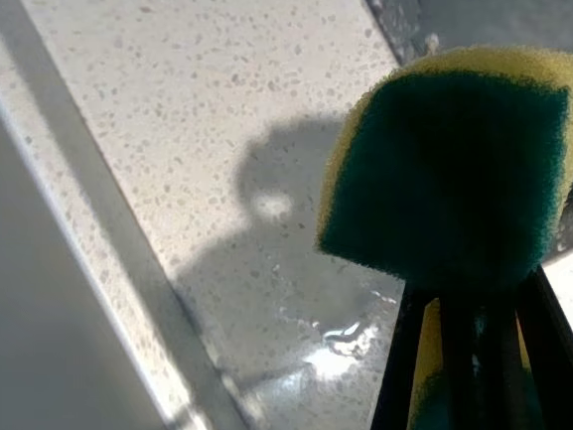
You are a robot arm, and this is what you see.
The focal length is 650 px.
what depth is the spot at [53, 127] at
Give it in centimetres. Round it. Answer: 32 cm
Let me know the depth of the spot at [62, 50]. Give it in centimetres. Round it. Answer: 35 cm
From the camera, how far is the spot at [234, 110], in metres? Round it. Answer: 0.34 m
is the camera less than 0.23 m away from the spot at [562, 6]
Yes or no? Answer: No
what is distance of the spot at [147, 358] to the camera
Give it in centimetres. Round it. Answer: 30 cm
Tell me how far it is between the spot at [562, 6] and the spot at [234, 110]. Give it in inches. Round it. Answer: 14 in
